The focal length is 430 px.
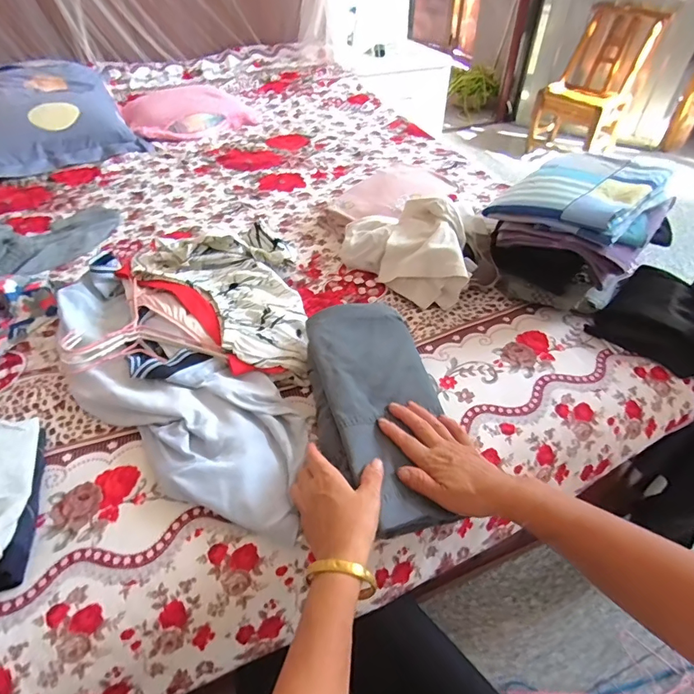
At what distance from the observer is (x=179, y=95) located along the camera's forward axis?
1.32 m

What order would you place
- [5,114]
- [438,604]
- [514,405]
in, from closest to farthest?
1. [514,405]
2. [438,604]
3. [5,114]

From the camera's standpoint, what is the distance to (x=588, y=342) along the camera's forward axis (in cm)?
64.1

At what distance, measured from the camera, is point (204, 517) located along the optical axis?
0.45 metres

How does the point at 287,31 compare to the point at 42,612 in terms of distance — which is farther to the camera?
the point at 287,31

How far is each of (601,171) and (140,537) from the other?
2.687ft

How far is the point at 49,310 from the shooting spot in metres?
0.70

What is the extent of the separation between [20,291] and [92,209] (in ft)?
1.07

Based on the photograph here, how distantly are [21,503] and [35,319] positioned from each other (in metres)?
0.35

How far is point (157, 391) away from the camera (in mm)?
536

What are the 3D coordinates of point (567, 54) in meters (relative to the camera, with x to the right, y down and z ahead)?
(1.025, -1.362, 2.021)

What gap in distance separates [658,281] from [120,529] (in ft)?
2.72

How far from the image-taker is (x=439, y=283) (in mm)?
686

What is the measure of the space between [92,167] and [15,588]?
996 mm

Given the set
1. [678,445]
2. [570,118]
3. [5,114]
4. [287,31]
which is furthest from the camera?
[570,118]

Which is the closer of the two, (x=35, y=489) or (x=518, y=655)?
(x=35, y=489)

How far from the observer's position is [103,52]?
1475 mm

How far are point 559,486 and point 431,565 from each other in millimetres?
189

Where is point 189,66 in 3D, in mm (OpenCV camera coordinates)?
(-567, -1009, 1567)

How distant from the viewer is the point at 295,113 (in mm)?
1363

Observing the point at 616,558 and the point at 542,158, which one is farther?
the point at 542,158

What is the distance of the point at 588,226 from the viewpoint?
60.9 centimetres

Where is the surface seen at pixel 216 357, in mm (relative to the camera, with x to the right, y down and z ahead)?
(-177, 14, 589)
